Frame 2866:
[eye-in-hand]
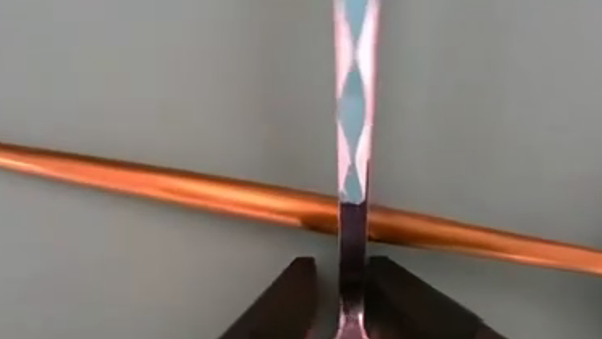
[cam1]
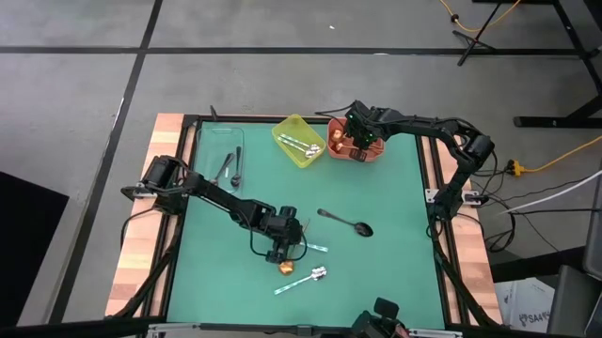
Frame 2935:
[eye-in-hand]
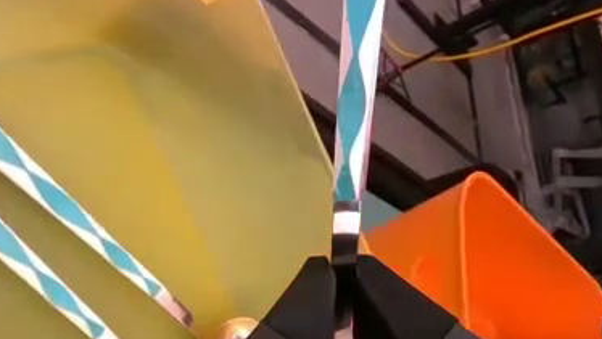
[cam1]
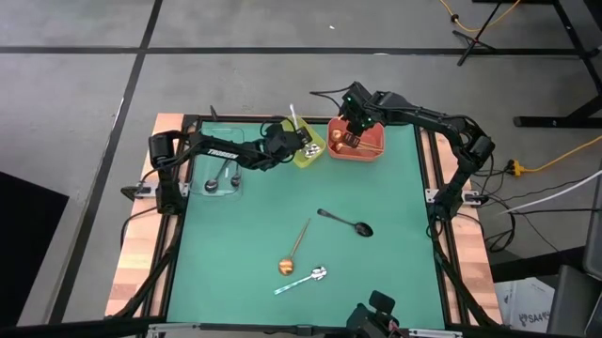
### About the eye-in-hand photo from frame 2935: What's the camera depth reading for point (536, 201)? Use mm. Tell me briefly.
I'd estimate 2986mm.

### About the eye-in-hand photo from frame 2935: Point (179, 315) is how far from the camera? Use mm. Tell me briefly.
Somewhere near 184mm.

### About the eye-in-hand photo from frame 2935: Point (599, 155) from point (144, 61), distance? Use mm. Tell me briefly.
It comes to 2828mm.

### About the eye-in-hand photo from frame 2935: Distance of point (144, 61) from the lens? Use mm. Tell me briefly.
About 200mm.

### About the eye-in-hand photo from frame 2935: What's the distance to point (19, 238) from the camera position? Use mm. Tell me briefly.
Its depth is about 155mm.

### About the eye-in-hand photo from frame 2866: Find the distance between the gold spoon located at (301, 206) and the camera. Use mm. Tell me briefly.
105mm from the camera.

